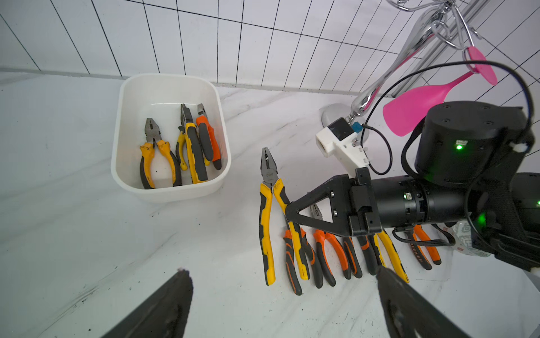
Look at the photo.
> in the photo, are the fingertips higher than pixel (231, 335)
Yep.
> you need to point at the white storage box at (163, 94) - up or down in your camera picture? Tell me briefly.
Up, in its own frame.
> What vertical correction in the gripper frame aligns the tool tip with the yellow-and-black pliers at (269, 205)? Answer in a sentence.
Go 5.7 centimetres down.
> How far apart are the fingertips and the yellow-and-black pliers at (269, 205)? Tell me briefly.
Approximately 14.3 centimetres.
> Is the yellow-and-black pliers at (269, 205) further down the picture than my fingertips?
Nope.
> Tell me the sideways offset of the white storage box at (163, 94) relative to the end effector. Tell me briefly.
Something like 24.8 centimetres left.
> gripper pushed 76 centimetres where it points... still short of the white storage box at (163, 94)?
Nope.
